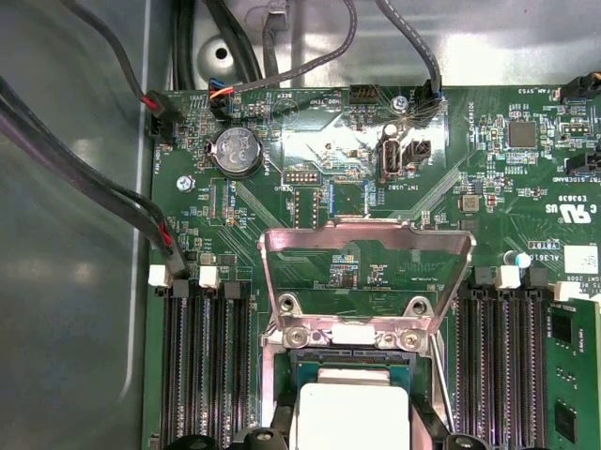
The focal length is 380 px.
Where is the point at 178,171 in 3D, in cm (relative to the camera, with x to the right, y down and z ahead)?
(-5.5, -2.6, 16.8)

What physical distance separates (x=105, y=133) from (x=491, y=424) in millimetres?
188

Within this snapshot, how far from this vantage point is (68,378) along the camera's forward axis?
0.394 feet

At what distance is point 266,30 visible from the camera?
188mm

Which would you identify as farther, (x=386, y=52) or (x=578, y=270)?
(x=386, y=52)

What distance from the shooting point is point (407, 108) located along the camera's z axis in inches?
6.38

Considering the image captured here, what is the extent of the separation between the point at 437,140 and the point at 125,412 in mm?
175

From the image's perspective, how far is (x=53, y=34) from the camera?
110 mm

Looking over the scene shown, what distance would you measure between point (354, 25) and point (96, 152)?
118mm

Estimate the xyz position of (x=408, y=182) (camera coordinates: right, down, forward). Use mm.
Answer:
(47, -20, 161)

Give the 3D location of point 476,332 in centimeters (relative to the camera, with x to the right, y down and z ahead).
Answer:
(7.2, 4.2, 15.1)

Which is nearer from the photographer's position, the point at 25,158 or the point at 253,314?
the point at 25,158

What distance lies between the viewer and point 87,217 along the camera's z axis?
12.9 cm

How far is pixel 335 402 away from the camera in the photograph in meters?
0.144

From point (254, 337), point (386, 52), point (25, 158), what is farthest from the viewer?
point (386, 52)

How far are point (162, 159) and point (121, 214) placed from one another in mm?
66

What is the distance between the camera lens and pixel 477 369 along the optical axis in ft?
0.493

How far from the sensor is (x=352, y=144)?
164 millimetres

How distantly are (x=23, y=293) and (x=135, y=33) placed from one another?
117 millimetres

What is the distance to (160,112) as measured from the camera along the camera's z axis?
0.151m

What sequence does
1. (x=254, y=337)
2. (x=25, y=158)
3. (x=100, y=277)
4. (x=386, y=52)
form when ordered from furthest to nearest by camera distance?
1. (x=386, y=52)
2. (x=254, y=337)
3. (x=100, y=277)
4. (x=25, y=158)

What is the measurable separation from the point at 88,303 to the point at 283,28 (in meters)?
0.153

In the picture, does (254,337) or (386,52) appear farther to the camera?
(386,52)
